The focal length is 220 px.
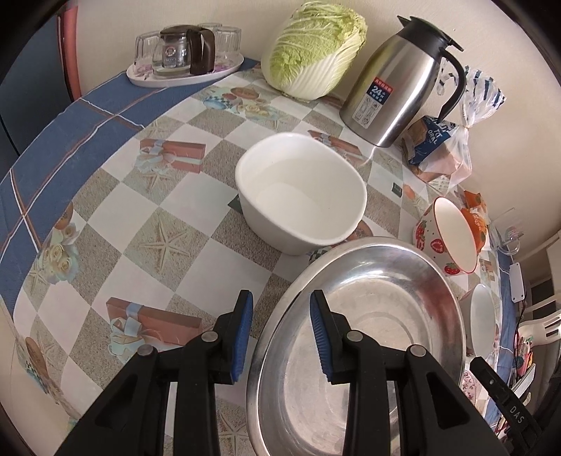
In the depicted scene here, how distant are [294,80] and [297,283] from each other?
0.333 m

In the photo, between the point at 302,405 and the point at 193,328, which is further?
the point at 193,328

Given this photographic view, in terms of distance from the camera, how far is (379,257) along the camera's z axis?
170 mm

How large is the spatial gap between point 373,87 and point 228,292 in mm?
367

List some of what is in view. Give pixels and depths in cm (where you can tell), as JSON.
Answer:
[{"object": "checked cloth", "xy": [115, 266], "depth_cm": 15.6}, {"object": "tray", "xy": [169, 82], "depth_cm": 27.4}, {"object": "cabbage", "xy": [315, 49]}, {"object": "steel flask", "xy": [399, 84], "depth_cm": 23.7}, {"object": "deep white bowl", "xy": [301, 196], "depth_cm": 24.1}]

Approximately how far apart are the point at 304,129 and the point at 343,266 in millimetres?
241

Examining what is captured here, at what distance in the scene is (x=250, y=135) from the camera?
0.869 feet

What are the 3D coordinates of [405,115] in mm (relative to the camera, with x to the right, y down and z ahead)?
(220, -220, 282)

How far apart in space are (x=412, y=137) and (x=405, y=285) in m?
0.330

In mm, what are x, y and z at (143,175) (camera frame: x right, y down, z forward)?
(-154, -74, 201)

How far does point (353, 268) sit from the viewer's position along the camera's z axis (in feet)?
0.545

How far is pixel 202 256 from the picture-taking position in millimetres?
185

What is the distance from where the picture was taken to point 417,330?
17.7 centimetres

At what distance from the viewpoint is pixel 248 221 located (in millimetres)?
194

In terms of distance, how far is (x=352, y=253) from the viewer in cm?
15.4

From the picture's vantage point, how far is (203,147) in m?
0.237

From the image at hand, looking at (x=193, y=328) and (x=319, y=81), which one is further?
(x=319, y=81)

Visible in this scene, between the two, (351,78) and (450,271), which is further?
(351,78)
